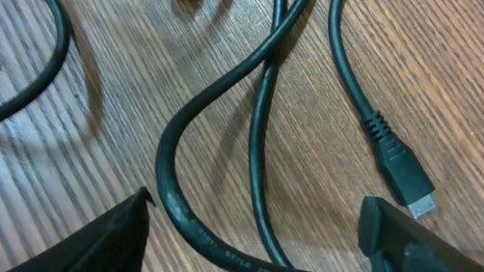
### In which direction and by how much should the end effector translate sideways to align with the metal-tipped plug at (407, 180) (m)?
0.059 m to the right

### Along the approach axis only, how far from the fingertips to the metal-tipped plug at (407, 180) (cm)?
about 2.7 cm

